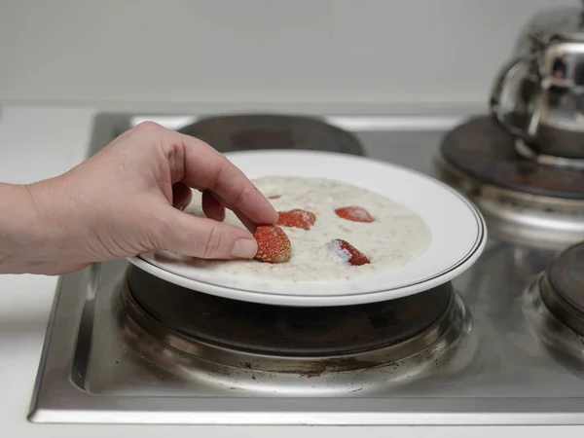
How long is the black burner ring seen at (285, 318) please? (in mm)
163
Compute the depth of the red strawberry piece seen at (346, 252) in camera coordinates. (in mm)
730
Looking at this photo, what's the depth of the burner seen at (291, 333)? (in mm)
714
